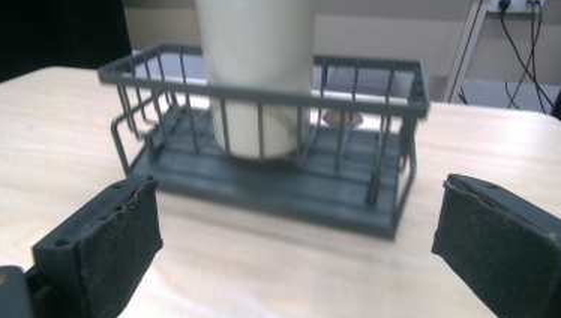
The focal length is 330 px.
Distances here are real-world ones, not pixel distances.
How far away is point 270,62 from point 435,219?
18.1 centimetres

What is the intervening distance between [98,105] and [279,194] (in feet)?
1.094

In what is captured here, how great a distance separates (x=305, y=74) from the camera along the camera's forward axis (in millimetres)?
225

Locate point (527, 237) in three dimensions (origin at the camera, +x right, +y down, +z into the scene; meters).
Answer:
(0.050, 0.016, 0.068)

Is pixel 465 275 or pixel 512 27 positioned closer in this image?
pixel 465 275

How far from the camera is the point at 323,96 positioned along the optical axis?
7.92 inches

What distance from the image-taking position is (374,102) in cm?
19.7

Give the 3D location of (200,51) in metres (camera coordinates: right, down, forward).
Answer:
(-0.072, -0.096, 0.290)

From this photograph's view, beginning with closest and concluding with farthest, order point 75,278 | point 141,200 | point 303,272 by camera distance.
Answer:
1. point 75,278
2. point 141,200
3. point 303,272

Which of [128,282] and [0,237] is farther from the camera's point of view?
[0,237]

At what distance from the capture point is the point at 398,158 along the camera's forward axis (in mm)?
257

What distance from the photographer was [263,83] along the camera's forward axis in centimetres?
21.3

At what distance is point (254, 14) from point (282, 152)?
9.5 cm

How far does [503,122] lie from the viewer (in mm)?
416

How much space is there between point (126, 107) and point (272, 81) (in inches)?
5.31

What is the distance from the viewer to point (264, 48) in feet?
0.659

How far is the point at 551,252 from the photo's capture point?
0.063 meters

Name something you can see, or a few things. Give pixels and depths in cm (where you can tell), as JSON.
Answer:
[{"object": "tumbler", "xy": [255, 63], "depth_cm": 20.5}, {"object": "basket", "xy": [369, 204]}]
